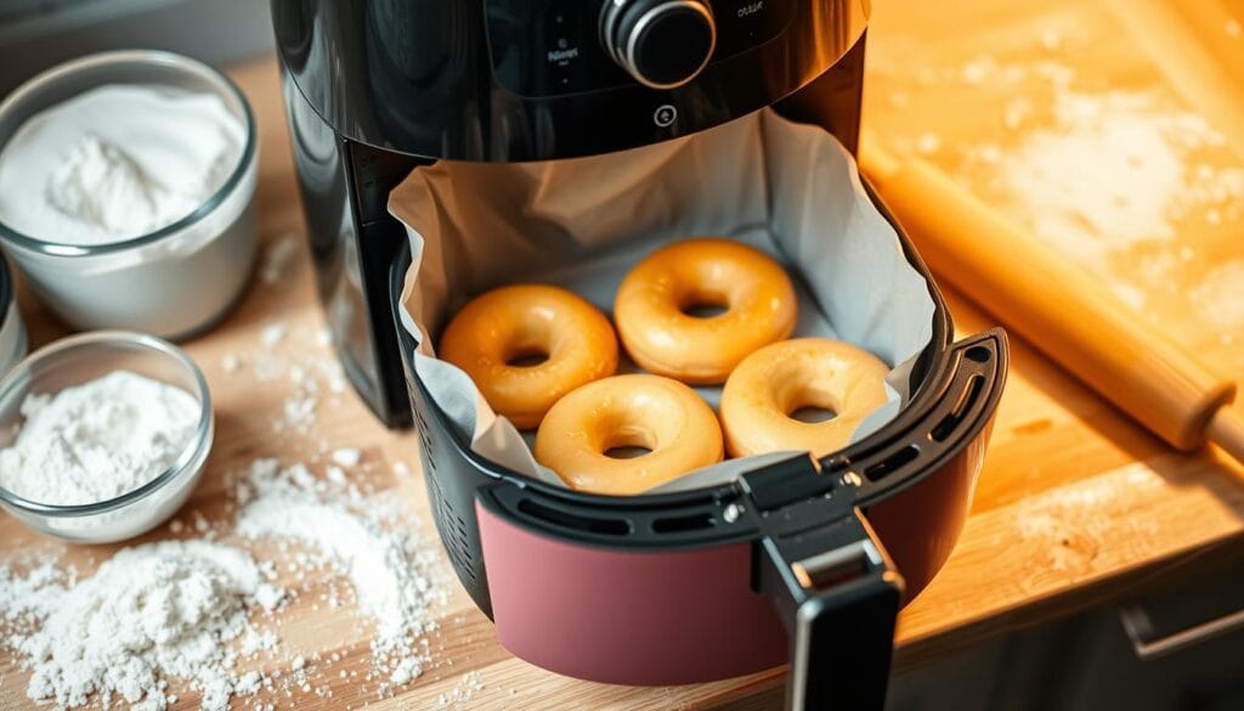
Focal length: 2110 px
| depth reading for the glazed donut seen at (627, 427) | 93 centimeters. |
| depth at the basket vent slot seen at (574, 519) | 79 centimeters. |
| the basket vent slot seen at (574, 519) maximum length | 4 centimeters. |
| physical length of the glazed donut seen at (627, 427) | 8 centimeters. |
